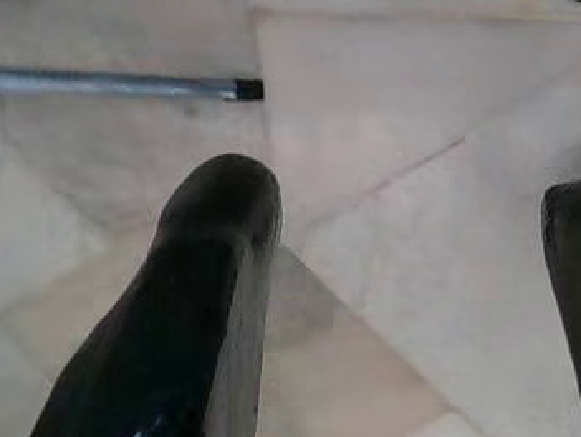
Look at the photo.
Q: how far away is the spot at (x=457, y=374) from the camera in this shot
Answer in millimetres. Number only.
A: 654
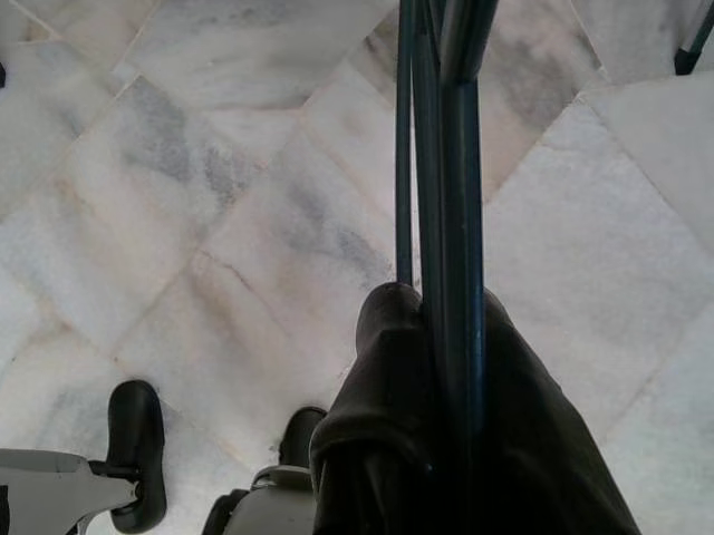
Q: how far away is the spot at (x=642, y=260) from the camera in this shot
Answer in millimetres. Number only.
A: 633
